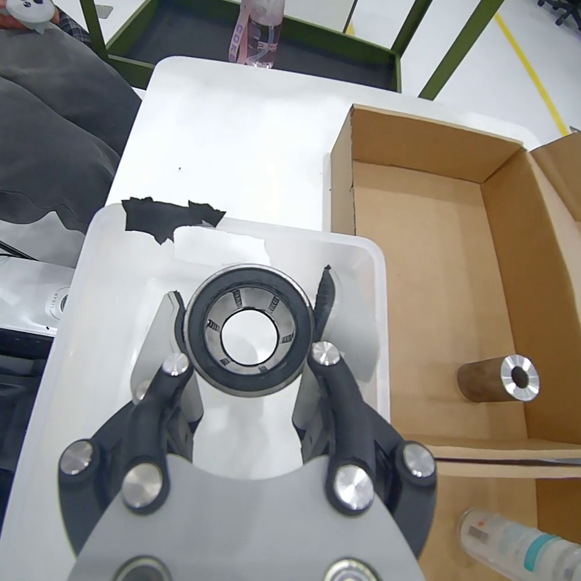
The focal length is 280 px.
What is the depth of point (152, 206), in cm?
18.0
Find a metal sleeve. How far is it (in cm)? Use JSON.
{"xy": [500, 378], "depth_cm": 22.1}
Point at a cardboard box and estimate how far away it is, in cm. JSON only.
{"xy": [422, 239], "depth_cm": 31.7}
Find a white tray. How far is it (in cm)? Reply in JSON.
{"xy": [88, 276], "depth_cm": 16.9}
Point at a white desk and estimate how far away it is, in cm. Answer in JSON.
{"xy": [223, 140], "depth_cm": 33.9}
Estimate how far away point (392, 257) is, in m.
0.305
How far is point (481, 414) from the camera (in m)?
0.258
